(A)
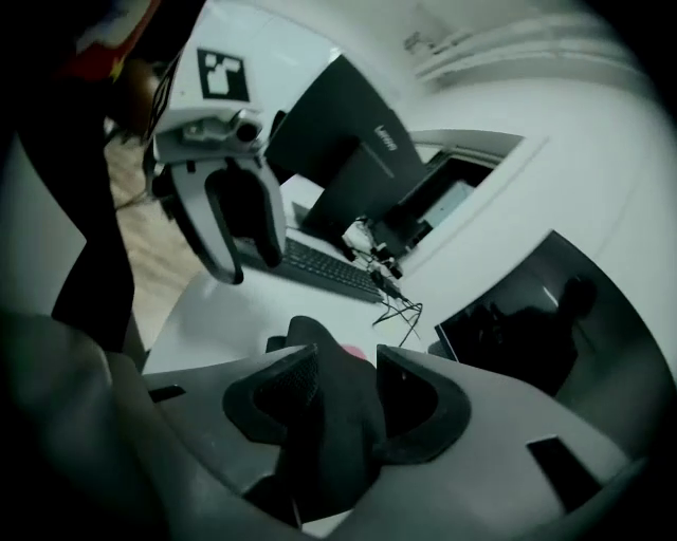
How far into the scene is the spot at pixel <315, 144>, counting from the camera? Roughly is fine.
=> about 36 centimeters
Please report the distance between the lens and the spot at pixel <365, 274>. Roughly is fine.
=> about 51 centimeters
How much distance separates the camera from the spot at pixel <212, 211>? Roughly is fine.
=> about 9 centimeters
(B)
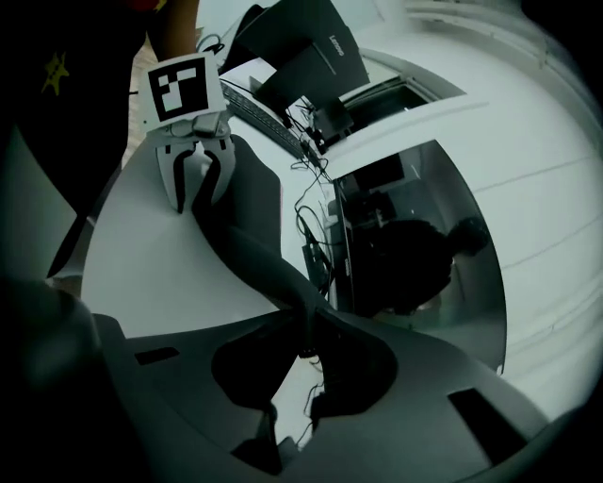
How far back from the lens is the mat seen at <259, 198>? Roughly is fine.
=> about 32 centimeters
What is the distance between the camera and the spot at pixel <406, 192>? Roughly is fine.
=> about 32 centimeters
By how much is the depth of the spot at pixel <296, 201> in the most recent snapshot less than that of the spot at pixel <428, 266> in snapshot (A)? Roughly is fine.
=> 23 centimeters
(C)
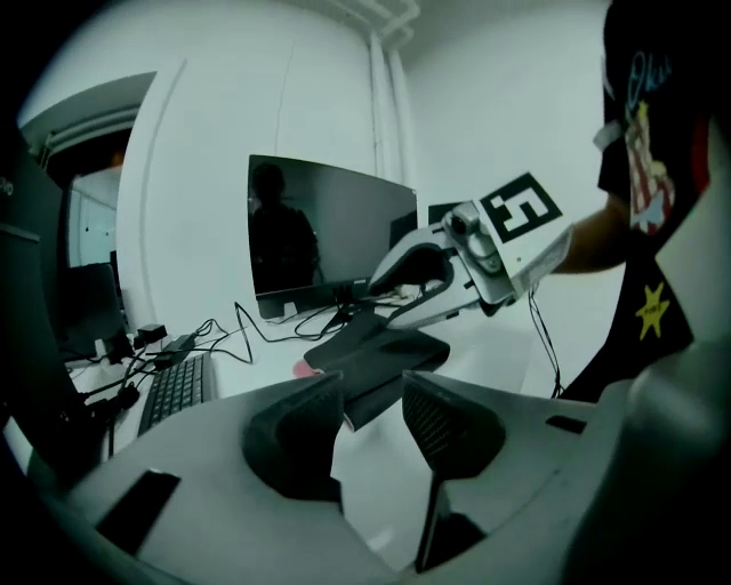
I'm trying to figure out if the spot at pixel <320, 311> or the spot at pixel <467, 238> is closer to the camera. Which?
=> the spot at pixel <467, 238>
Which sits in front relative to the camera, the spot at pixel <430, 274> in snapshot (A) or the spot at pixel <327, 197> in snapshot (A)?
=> the spot at pixel <327, 197> in snapshot (A)
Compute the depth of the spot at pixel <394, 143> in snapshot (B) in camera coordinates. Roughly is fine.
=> about 58 centimeters
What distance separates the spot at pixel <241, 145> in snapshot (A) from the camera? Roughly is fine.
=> about 11 centimeters
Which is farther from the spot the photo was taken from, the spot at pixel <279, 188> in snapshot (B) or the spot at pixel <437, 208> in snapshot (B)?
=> the spot at pixel <279, 188> in snapshot (B)
